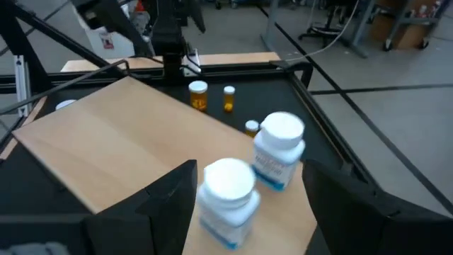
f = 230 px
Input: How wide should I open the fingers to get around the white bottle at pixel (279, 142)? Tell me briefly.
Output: 5.0 centimeters, roughly.
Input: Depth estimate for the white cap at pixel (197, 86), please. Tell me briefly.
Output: About 56.9 centimeters.
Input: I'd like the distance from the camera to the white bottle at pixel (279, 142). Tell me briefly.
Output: 21.7 centimeters or so.
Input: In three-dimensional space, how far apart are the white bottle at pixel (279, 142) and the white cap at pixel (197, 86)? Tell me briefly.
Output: About 39.1 centimeters.
